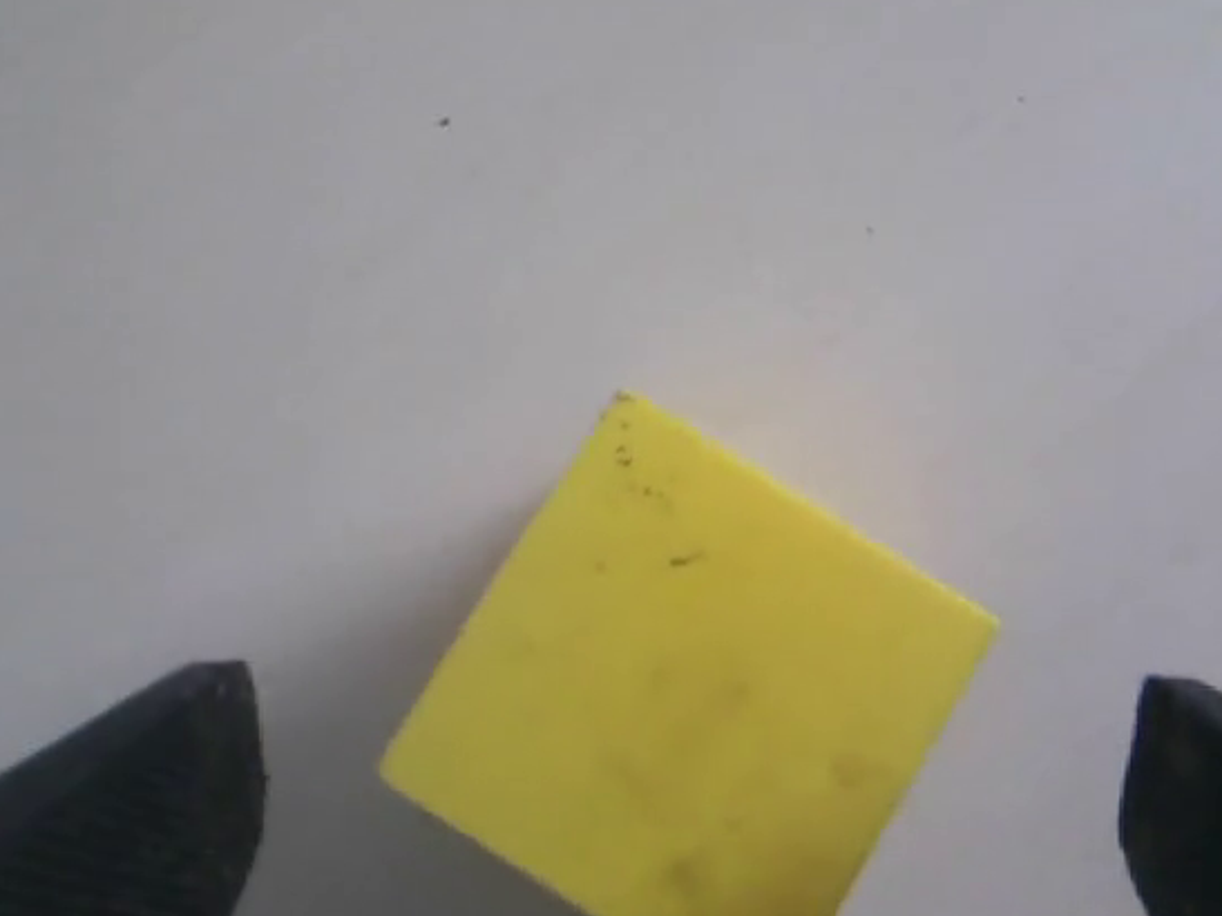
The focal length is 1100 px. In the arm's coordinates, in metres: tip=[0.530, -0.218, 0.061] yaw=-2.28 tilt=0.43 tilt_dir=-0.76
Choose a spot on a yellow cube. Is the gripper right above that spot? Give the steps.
Yellow cube: pixel (689, 702)
Going straight down, the gripper lands at: (706, 718)
Error right in the picture ~ -0.002 m
Error up in the picture ~ 0.002 m
Picture right, in the arm's axes = (cos(yaw), sin(yaw)) = (cos(-2.28), sin(-2.28)) = (-0.651, -0.759)
Picture up, in the arm's axes = (-sin(yaw), cos(yaw)) = (0.759, -0.651)
Move = error right * picture right + error up * picture up = -0.002 * (-0.651, -0.759) + 0.002 * (0.759, -0.651) = (0.003, 0.000) m
New position = tip + move = (0.530, -0.218) + (0.003, 0.000) = (0.533, -0.218) m
Length of the move = sqrt(0.003**2 + 0.000**2) = 0.003 m
Lined up (within 0.02 m)? 0.003 < 0.02, so yes
